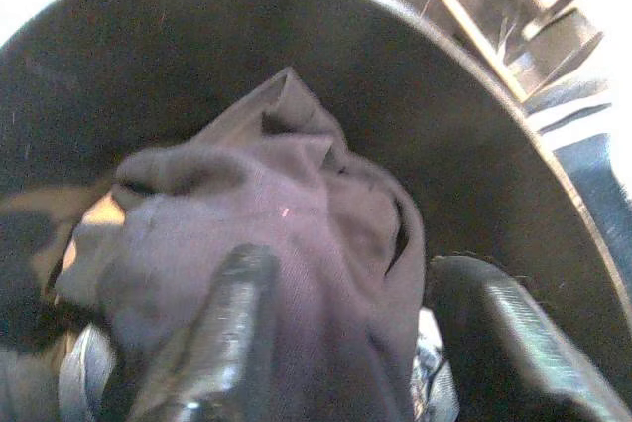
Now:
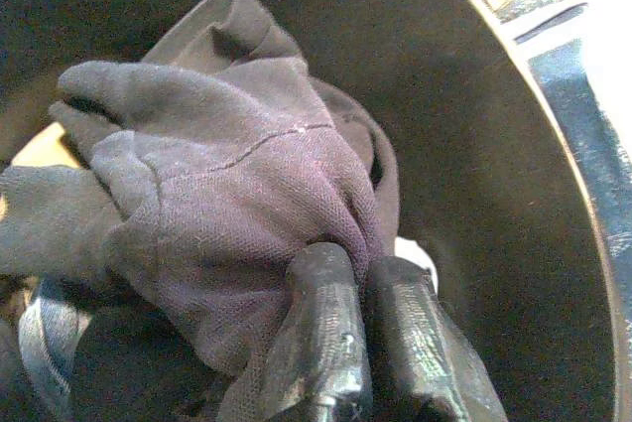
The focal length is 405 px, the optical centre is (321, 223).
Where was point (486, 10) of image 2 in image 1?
[516, 105]
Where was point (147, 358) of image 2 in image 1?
hidden
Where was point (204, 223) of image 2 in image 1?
moved
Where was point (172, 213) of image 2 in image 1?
moved
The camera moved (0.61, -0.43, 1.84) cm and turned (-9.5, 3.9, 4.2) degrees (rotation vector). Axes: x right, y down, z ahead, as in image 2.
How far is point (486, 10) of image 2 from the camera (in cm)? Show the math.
In image 1: (516, 105)
Lens distortion: small
With the camera's turn undone = (516, 105) rotated by (9.5, -3.9, -4.2) degrees = (483, 19)
Shift in y = 19 − 10 = 9 px, too small to triangulate
Depth ≈ 22.1 cm
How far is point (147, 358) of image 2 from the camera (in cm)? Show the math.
In image 1: hidden, so can't triangulate
Depth ≈ 12.4 cm
